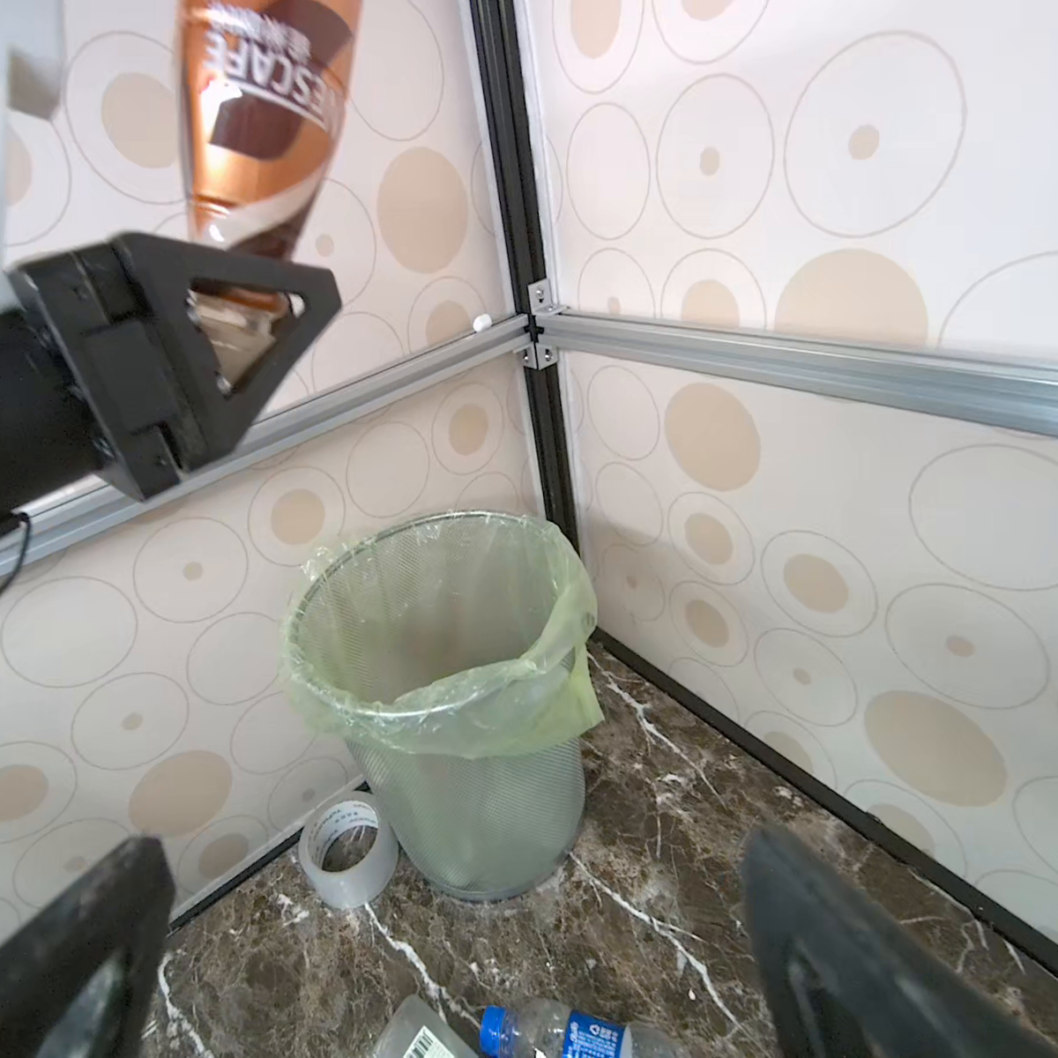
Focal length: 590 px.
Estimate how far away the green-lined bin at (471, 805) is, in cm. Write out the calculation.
Physical size ≈ 24.5 cm
Edge pixels: (304, 713), (596, 700)
Size in the image = √((596 − 304)² + (713 − 700)²) = 292 px
Distance = focal length × physical size / size in the image = 590 × 24.5 / 292 = 49.5 cm
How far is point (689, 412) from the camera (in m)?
0.58
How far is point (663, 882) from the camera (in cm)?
56.5
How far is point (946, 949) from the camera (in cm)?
48.0
